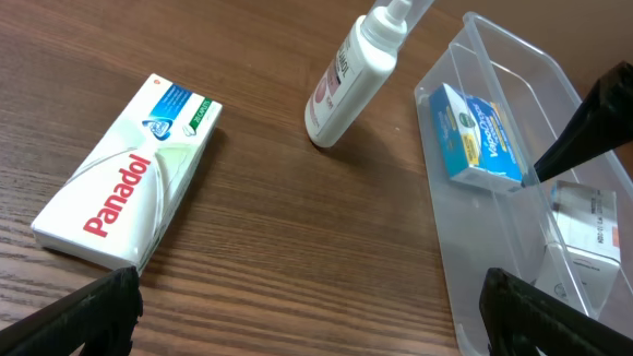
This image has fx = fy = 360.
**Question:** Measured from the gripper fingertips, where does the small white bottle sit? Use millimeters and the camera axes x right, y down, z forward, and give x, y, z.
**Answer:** [33, -95, 138]

